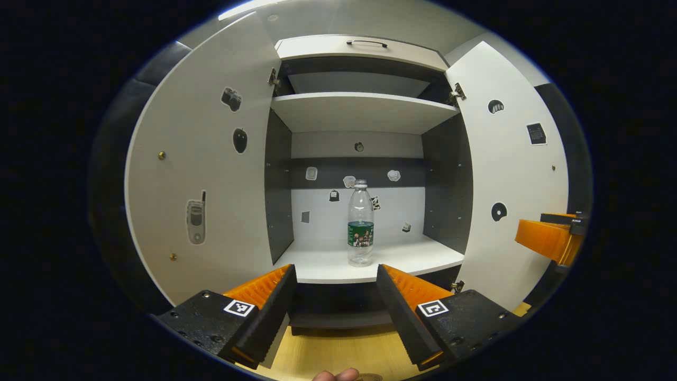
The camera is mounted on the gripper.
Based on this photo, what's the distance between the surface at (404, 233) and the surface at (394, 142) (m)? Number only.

0.385

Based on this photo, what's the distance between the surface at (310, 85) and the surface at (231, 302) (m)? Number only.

0.642

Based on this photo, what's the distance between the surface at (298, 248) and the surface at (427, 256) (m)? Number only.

0.382

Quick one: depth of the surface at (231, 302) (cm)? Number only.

6.4

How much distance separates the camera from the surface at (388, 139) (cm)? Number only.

57.4

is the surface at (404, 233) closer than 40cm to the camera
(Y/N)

N

